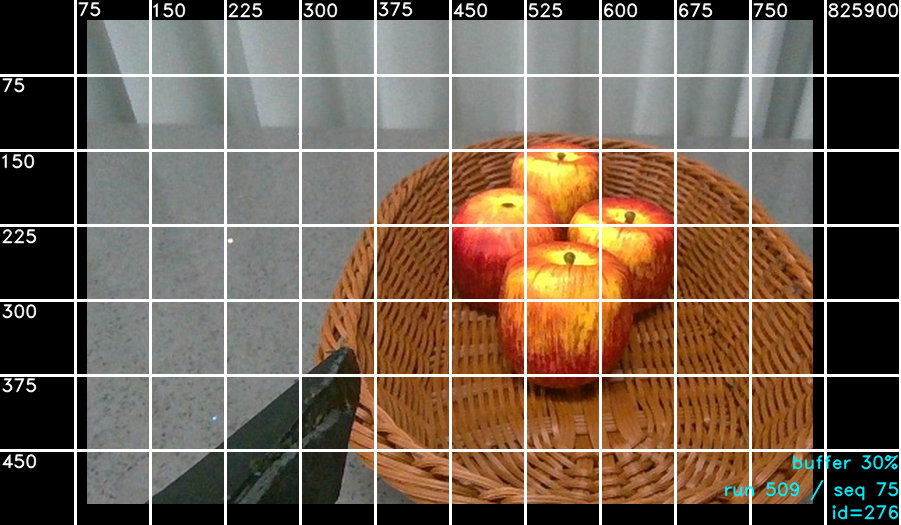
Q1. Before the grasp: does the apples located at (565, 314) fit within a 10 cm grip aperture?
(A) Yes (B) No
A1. (A)

